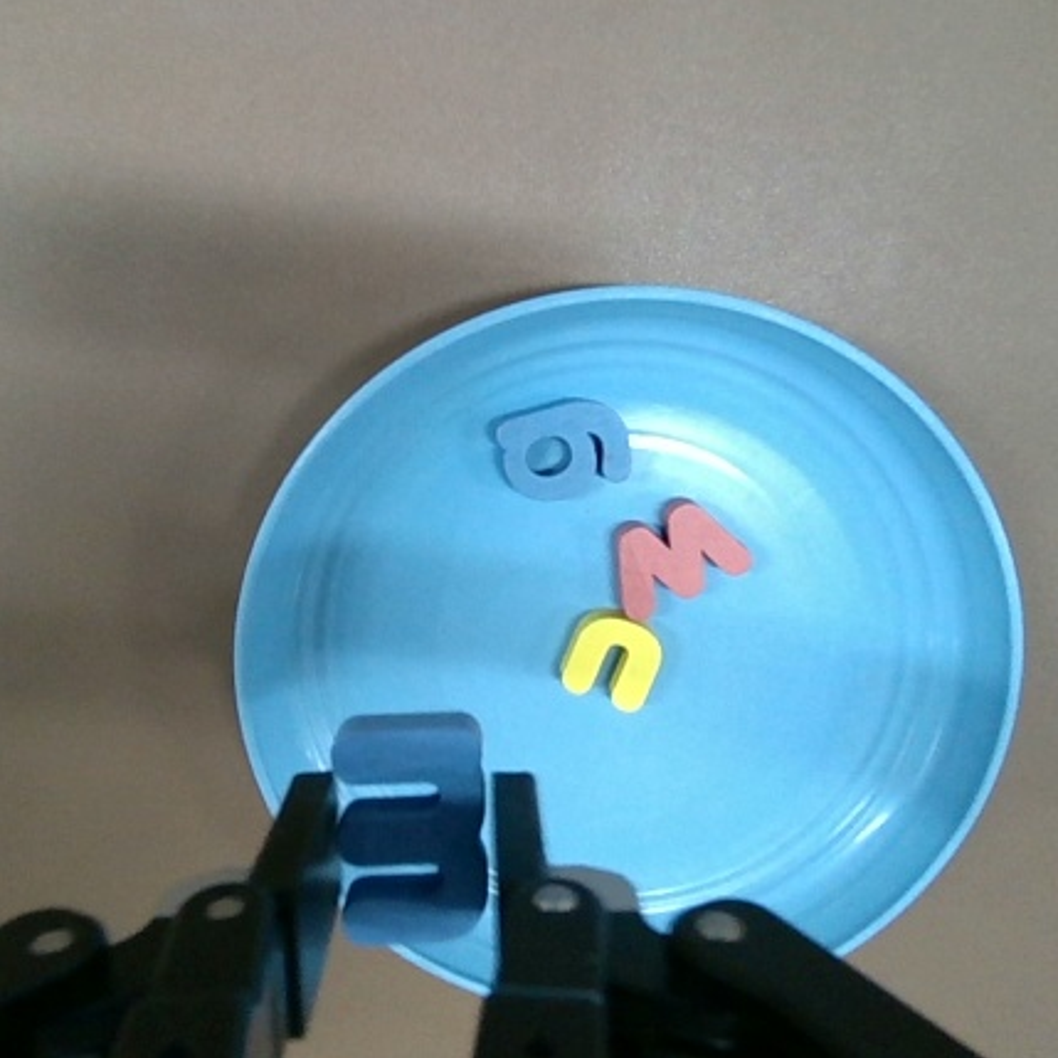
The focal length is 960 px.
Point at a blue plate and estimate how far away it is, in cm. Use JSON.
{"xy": [807, 758], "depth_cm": 26.1}
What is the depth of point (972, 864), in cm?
27.3
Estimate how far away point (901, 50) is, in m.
0.230
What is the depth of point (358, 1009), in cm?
28.9
